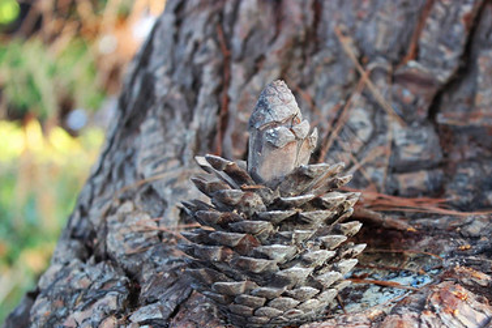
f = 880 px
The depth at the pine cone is 33.3 cm.
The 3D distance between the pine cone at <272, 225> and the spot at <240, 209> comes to 1.3 cm.
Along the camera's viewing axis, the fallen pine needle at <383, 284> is 36.9 cm out.
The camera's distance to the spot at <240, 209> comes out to 33.4 cm.
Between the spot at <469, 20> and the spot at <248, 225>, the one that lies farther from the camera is the spot at <469, 20>.
